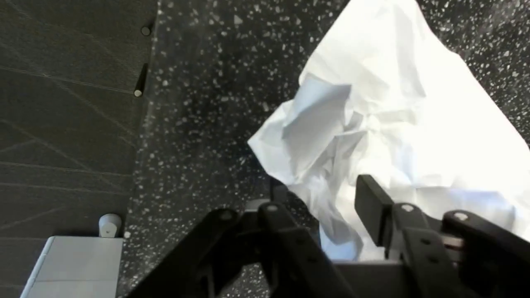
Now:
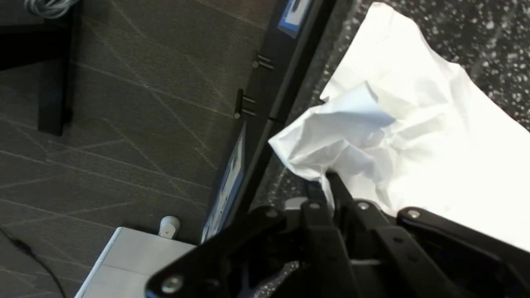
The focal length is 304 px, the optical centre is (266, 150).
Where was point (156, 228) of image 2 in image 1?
[95, 229]
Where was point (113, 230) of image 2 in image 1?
[44, 241]
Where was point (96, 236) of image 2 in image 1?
[26, 252]
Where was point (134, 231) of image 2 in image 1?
[70, 238]
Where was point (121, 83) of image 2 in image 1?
[13, 75]
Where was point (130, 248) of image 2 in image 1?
[67, 256]
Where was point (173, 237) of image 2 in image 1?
[116, 235]
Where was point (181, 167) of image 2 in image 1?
[109, 160]
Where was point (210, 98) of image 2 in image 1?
[126, 81]
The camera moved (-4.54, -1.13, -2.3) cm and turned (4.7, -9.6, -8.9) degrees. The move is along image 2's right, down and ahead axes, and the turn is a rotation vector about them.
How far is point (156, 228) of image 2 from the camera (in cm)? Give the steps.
Match in image 1: (95, 229)
Lens distortion: small
Corrected for the turn = (95, 229) rotated by (-4.7, 9.6, 8.9) degrees = (143, 227)
Disparity in x = 143 - 156 = -13 px
Pixels from centre = 143 - 266 = -123 px
Depth = (focal length · move right - pixels from centre · move ahead) / disparity = (304 · (-4.54) - (-123) · (-2.3)) / (-13) = (-1380.16 - 282.9) / (-13) = -1663.06 / (-13) = 127.9 cm
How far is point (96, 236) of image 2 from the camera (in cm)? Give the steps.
Match in image 1: (26, 252)
Lens distortion: small
Corrected for the turn = (26, 252) rotated by (-4.7, 9.6, 8.9) degrees = (82, 236)
Disparity in x = 82 - 96 = -14 px
Pixels from centre = 82 - 266 = -184 px
Depth = (focal length · move right - pixels from centre · move ahead) / disparity = (304 · (-4.54) - (-184) · (-2.3)) / (-14) = (-1380.16 - 423.2) / (-14) = -1803.36 / (-14) = 128.8 cm
